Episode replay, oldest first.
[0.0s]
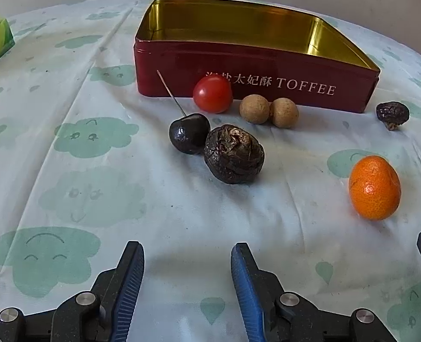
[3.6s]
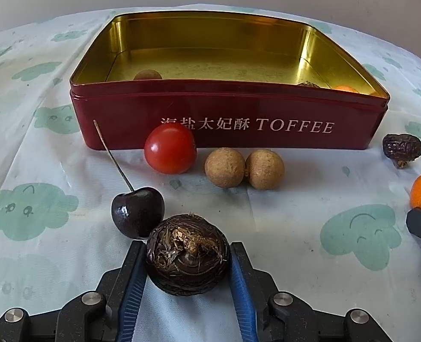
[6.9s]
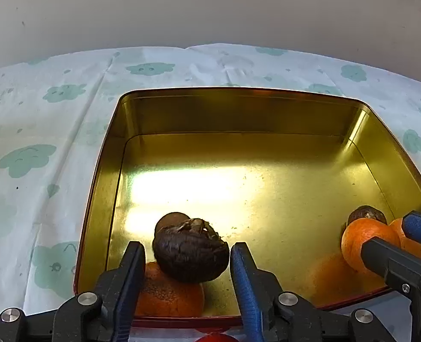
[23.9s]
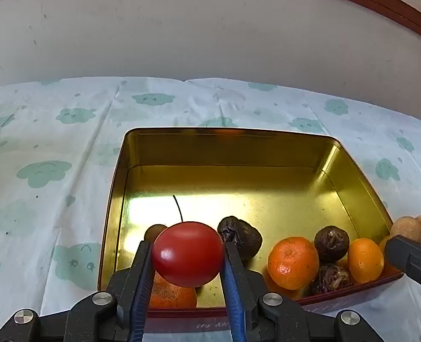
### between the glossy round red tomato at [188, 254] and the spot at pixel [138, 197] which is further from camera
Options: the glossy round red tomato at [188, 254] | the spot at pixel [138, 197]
the spot at pixel [138, 197]

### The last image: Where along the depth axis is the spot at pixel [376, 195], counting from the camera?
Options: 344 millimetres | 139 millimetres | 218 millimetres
218 millimetres

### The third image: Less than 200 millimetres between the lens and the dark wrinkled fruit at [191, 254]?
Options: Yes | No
Yes

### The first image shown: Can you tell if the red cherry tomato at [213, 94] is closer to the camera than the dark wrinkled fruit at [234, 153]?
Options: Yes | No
No

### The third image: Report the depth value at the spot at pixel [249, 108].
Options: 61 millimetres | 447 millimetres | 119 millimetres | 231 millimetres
231 millimetres

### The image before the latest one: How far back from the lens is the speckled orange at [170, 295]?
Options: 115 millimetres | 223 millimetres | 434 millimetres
115 millimetres

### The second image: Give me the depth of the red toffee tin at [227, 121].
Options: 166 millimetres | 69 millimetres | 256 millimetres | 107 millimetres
166 millimetres

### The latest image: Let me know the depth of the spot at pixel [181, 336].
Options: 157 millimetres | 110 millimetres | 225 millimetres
157 millimetres

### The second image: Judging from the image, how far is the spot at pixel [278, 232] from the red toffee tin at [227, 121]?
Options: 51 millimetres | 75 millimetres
75 millimetres

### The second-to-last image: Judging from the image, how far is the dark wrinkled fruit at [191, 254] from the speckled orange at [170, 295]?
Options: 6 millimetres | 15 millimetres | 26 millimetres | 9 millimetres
26 millimetres

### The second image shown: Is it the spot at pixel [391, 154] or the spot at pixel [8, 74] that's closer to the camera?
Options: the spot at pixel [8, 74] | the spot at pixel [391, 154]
the spot at pixel [391, 154]

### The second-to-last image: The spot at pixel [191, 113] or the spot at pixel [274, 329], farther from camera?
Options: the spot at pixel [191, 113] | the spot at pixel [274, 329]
the spot at pixel [191, 113]

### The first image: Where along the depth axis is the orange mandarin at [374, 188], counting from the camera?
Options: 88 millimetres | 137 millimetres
137 millimetres

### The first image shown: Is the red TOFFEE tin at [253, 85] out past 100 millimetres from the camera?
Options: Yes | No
Yes

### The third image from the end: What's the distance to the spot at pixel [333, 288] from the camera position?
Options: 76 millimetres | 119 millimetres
119 millimetres

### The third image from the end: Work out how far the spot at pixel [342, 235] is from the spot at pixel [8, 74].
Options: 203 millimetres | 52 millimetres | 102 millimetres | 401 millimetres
401 millimetres

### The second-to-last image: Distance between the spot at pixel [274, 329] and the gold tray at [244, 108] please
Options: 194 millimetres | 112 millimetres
194 millimetres

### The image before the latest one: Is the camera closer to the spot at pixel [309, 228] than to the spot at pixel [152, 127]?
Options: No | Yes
Yes

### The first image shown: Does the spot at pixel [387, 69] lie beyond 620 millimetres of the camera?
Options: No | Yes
No

